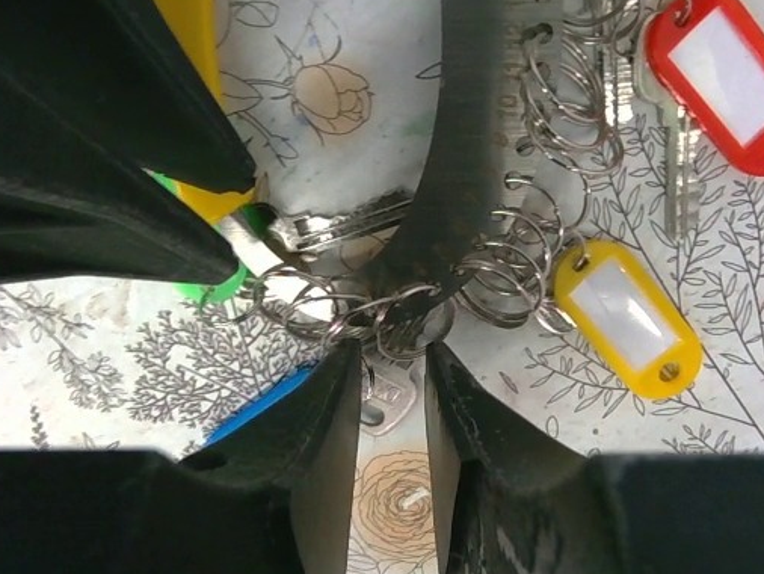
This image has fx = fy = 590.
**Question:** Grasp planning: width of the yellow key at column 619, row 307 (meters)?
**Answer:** 0.022 m

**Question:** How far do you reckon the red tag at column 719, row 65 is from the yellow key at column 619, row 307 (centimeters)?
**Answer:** 6.0 cm

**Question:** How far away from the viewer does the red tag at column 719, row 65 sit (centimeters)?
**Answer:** 13.2 cm

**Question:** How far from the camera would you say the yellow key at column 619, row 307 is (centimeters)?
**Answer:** 14.8 cm

